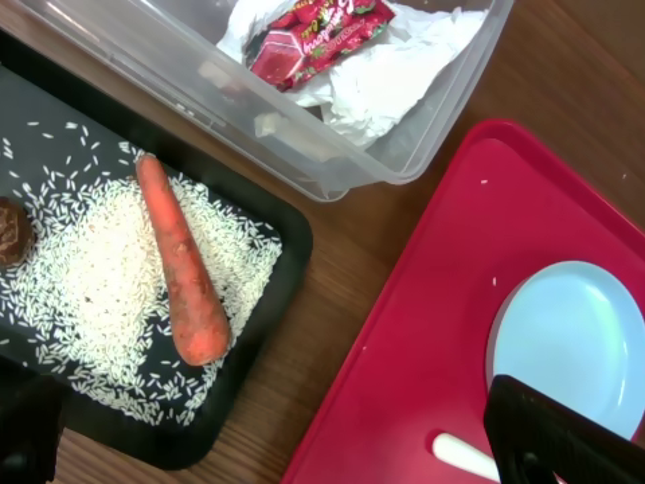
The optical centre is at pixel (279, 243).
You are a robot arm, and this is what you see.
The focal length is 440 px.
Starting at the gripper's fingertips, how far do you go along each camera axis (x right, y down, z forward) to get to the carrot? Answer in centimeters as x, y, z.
-4.9, 1.2, 18.3
